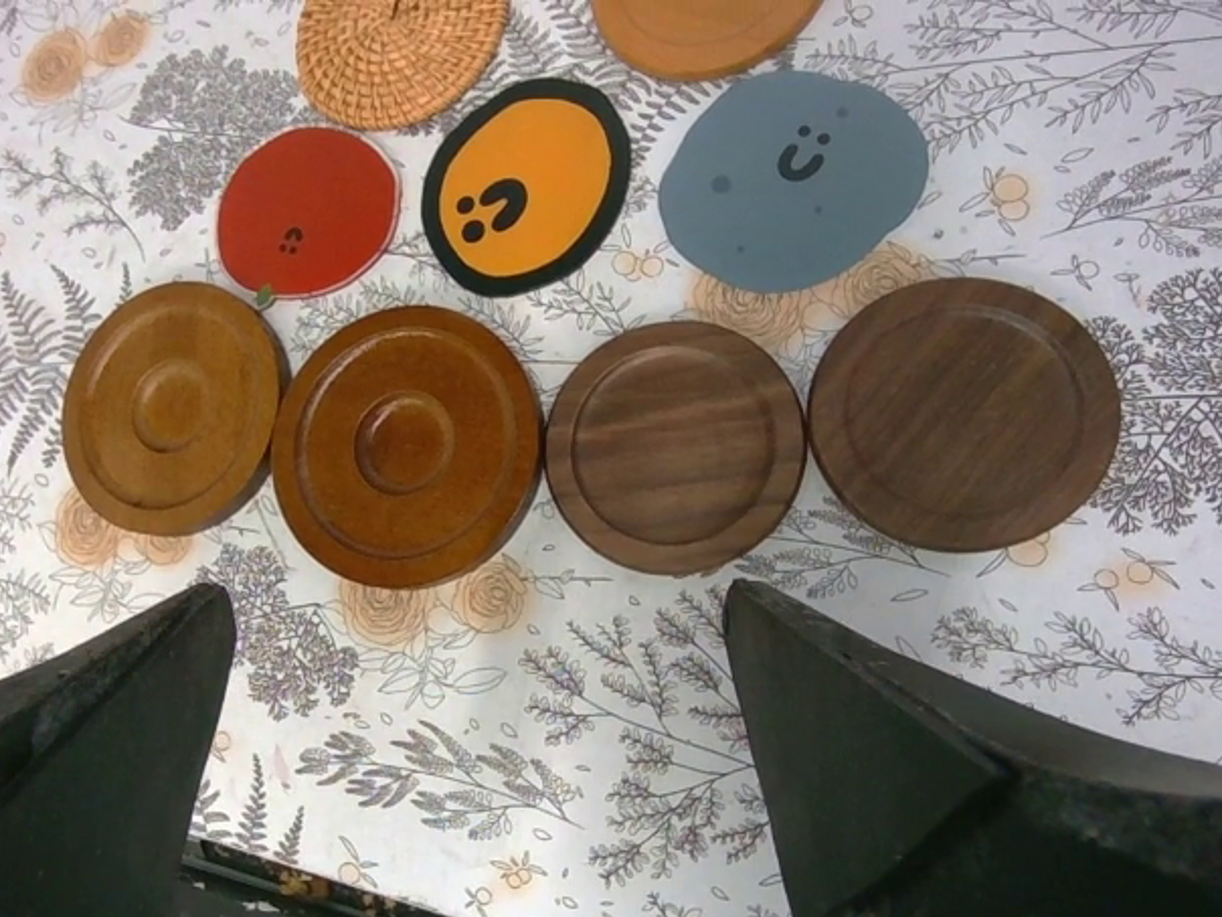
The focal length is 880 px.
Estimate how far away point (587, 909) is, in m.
0.294
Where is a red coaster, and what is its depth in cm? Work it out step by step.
Pixel: (308, 211)
Opposite edges: (290, 298), (325, 127)
Apparent size = √((325 − 290)² + (298 − 127)²) = 175 px
Actual size ≈ 7.7 cm
Distance from the camera = focal length × actual size ÷ apparent size = 880 × 7.7 ÷ 175 = 38.7 cm
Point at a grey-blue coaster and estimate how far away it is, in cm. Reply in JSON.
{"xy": [796, 181], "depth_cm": 31.0}
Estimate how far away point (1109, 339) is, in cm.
27.2
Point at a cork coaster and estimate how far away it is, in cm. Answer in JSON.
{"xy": [401, 51], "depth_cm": 37.0}
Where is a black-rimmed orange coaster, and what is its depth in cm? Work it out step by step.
Pixel: (529, 185)
Opposite edges: (445, 260), (614, 115)
Apparent size = √((614 − 445)² + (260 − 115)²) = 223 px
Actual size ≈ 8.5 cm
Distance from the camera = focal length × actual size ÷ apparent size = 880 × 8.5 ÷ 223 = 33.5 cm
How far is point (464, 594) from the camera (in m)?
0.325
